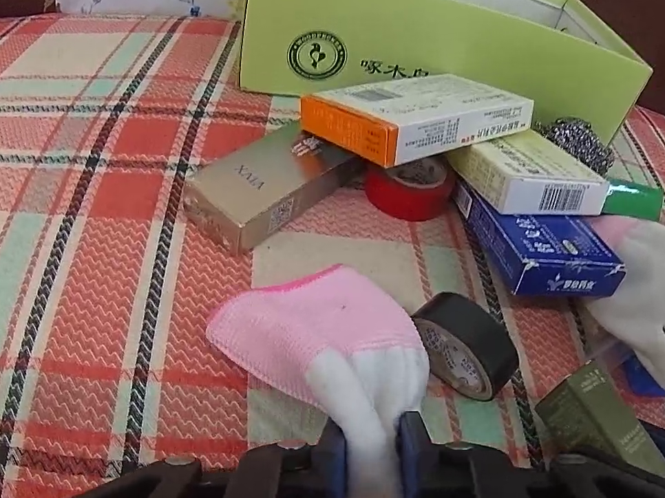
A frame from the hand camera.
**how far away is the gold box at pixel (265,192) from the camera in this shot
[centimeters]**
22.3

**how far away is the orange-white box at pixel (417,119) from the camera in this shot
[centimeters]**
22.0

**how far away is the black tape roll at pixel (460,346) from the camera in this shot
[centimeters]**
19.1

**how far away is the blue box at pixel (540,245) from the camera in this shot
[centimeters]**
21.9

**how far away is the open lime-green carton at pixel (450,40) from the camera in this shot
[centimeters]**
28.5

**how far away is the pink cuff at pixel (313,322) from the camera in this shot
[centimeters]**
17.3

